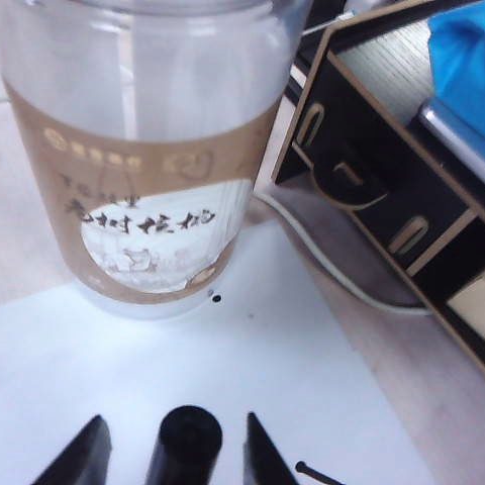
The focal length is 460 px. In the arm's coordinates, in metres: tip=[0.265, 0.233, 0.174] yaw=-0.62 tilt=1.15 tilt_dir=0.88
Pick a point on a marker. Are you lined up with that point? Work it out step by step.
Marker: at (185, 445)
Spot straight below the gripper: (176, 431)
Gap right in the image ≈ 0.002 m
Gap up in the image ≈ -0.003 m
Image right, in the arm's axes = (cos(yaw), sin(yaw)) = (cos(-0.62), sin(-0.62)) = (0.814, -0.581)
Image up, in the arm's axes = (-sin(yaw), cos(yaw)) = (0.581, 0.814)
Move = gap right × image right + gap up × image up = 0.002 × (0.814, -0.581) + (-0.003) × (0.581, 0.814) = (0.000, -0.004) m
Target = tip + move = (0.265, 0.233) + (0.000, -0.004) = (0.265, 0.229) m
Length of the move = √(0.000² + (-0.004)²) = 0.004 m
Lined up (within 0.02 m)? 0.004 < 0.02, so yes
